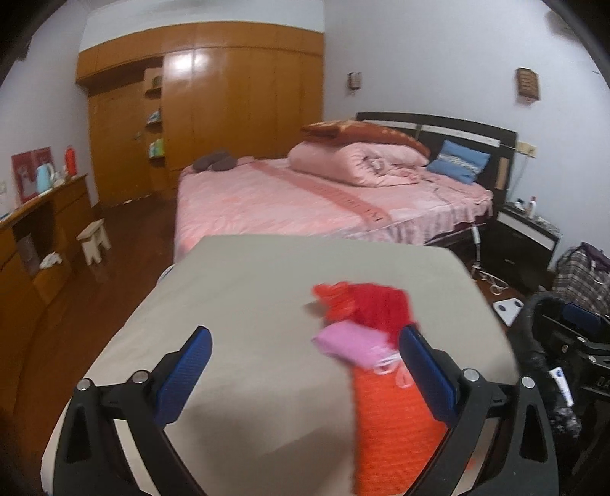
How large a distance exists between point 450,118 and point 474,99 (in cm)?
31.3

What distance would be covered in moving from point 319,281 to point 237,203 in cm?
62.4

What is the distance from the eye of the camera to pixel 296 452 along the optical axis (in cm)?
14.9

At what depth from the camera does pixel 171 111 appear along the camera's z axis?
211.2cm

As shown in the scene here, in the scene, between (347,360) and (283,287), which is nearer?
(347,360)

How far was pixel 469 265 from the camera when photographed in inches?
50.31

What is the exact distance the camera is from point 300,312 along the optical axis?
30.2cm

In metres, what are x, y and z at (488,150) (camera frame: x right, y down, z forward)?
(1.414, -0.844, 1.236)

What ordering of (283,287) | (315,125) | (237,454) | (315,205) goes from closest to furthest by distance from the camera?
(237,454) < (283,287) < (315,205) < (315,125)

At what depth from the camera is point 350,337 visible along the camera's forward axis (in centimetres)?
23.4

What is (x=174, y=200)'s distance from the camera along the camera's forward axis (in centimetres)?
259.4

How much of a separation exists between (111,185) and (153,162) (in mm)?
859

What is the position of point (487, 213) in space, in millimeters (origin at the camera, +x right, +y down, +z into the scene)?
(1311, -337, 1277)

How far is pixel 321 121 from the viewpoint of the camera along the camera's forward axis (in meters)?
3.103

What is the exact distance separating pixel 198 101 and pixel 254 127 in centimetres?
87.1

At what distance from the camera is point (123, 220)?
6.892 feet

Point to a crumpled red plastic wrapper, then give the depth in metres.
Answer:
(366, 305), 0.248 metres

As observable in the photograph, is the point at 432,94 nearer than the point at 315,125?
No

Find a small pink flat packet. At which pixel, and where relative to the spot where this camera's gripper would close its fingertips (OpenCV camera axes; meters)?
(347,342), offset (0.045, 0.050, 0.100)
